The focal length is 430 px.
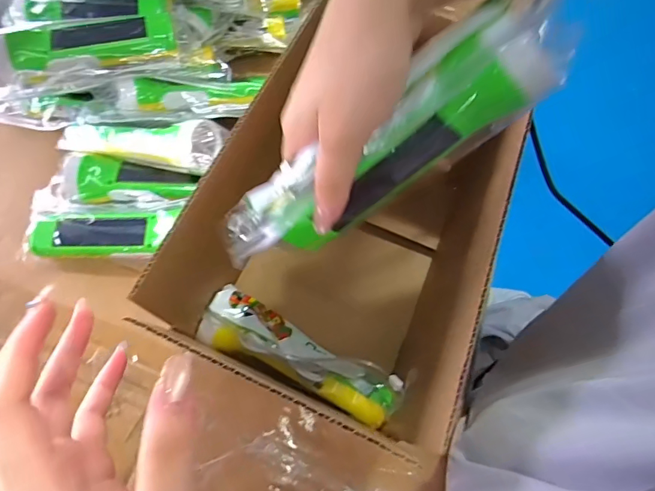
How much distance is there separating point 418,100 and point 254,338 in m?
0.229

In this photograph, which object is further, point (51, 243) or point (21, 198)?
point (21, 198)

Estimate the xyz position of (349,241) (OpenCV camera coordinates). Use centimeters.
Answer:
(2.1, -0.7, 43.8)

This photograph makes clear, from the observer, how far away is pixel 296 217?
9.91 inches

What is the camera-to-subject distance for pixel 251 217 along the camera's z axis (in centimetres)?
25.0

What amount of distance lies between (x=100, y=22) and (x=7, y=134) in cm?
19.8

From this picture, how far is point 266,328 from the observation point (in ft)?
1.182

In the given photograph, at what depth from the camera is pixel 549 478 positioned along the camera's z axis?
21.2 cm

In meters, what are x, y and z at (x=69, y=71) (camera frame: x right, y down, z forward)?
(-0.251, -0.171, 0.398)

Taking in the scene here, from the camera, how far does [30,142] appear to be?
19.34 inches

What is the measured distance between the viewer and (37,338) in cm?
18.7

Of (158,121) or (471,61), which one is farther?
(158,121)

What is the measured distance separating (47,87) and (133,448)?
0.342m

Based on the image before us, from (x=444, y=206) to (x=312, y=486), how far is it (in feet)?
0.967

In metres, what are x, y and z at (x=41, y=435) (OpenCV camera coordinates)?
(-0.116, 0.075, 0.183)

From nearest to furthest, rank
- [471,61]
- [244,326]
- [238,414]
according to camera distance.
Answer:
[471,61]
[244,326]
[238,414]

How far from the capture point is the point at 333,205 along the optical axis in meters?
0.228

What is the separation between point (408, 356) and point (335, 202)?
231 mm

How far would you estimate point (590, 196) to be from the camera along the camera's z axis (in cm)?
42.3

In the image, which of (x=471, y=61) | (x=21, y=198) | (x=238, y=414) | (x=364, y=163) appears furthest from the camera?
(x=21, y=198)

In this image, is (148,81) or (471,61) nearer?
(471,61)

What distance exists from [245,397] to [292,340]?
0.280 ft

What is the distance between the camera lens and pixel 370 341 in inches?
16.17
